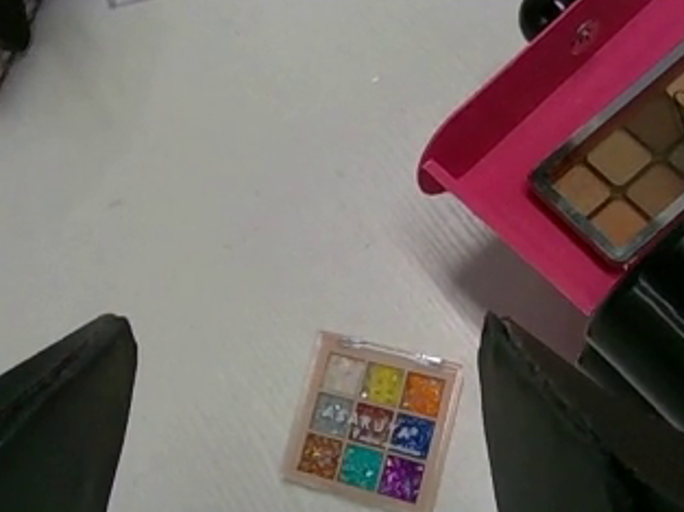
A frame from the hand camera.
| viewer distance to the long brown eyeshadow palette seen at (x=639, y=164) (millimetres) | 323 |
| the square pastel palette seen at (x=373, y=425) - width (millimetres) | 69 |
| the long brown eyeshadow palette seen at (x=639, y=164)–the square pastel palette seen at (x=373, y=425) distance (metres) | 0.162 |
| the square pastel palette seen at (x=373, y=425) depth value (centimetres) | 38.5 |
